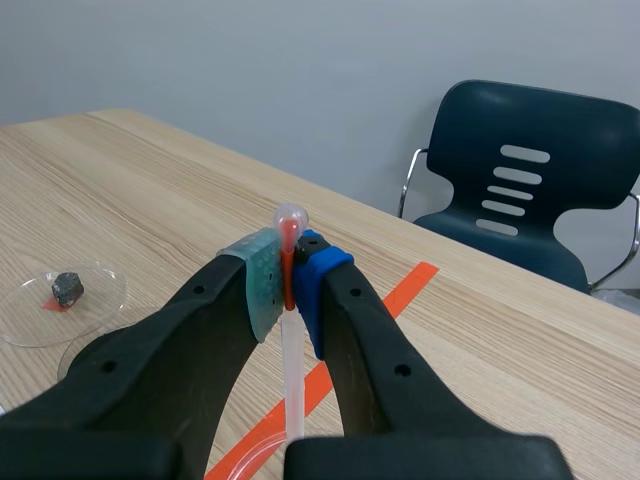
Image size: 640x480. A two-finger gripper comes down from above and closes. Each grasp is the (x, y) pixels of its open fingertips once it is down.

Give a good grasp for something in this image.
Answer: [[43, 295], [93, 299]]

